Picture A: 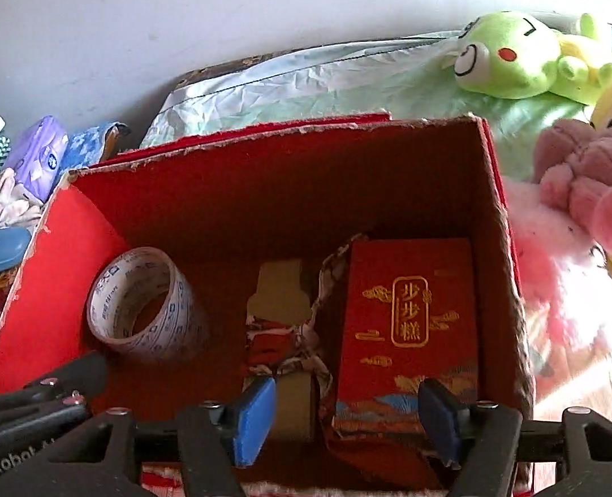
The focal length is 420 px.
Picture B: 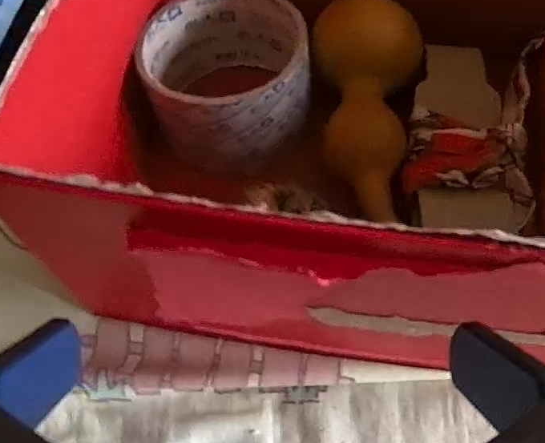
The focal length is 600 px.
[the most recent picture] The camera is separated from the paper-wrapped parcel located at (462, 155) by 257 millimetres.
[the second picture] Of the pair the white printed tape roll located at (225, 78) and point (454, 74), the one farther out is the white printed tape roll located at (225, 78).
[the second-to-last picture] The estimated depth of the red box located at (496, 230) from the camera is 174 millimetres.
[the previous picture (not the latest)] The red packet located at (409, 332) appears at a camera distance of 241 millimetres.
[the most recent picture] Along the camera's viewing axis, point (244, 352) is 257 millimetres out.
